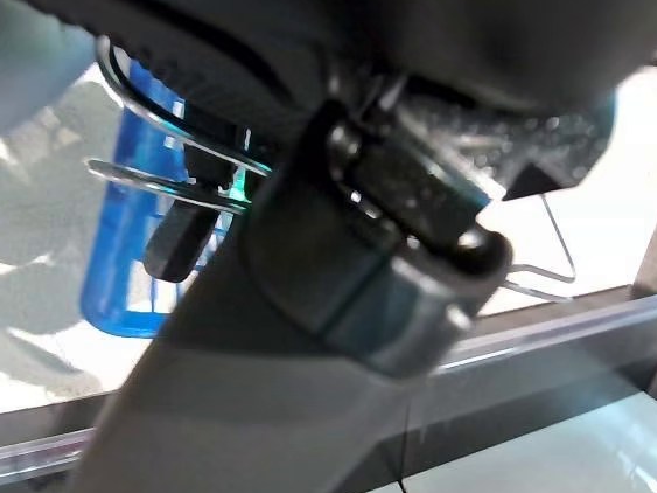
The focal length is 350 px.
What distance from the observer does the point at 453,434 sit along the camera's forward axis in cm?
75.2

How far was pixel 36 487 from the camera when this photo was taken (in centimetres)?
49.0

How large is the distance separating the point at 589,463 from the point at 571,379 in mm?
198

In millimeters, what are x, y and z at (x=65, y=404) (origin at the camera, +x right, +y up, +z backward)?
(-446, -270, -602)

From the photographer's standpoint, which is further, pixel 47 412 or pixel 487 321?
pixel 487 321

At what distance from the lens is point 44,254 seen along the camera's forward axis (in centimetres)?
53.1

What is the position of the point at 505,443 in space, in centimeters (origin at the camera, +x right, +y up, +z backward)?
(44.4, -49.4, -82.8)

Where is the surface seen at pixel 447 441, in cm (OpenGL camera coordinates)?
(26.9, -44.2, -75.6)

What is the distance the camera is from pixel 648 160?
0.842 meters

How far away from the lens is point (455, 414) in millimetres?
729

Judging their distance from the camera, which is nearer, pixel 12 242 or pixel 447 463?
pixel 12 242

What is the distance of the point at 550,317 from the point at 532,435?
1.022 ft

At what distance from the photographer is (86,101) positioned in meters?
0.487

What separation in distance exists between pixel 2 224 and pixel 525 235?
95.1 centimetres

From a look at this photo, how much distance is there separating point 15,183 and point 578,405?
1249 millimetres

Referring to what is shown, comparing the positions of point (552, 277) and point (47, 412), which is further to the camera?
point (552, 277)

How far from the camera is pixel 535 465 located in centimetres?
77.1

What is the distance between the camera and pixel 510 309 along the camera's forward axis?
87.1cm

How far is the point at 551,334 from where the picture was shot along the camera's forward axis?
0.753 metres

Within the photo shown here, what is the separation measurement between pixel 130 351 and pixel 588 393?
42.40 inches

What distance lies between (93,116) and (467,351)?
2.438ft
